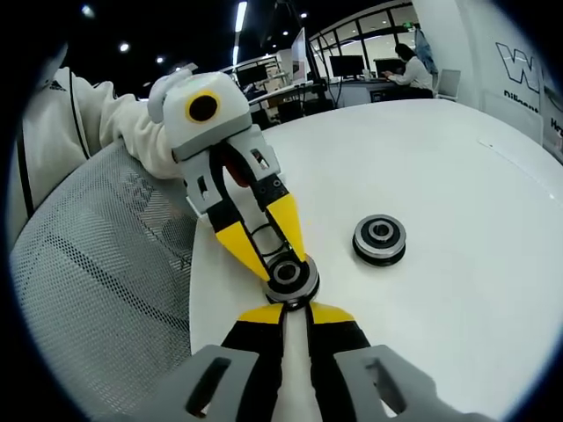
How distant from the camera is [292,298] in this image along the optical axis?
0.112 m

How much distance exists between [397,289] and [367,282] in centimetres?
2.4

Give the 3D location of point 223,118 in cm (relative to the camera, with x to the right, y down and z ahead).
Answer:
(-5.5, -8.0, 13.1)

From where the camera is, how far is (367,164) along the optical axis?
23.8 cm

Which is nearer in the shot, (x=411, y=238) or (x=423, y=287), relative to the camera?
(x=423, y=287)

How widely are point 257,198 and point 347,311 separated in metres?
0.105

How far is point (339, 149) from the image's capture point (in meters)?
0.293

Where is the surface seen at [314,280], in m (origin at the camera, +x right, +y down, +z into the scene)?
(0.016, 0.043, 0.119)

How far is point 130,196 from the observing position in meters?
0.181

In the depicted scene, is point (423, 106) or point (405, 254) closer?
point (405, 254)

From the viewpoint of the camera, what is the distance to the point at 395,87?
1415mm

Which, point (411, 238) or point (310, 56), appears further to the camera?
point (310, 56)

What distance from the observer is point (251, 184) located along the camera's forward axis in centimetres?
14.8

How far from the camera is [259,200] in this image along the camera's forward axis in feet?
0.453

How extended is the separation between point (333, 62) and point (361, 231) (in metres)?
2.876

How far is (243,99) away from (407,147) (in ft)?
0.875

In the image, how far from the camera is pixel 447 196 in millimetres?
154

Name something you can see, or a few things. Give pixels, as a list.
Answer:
- dark rubber ring (378, 254)
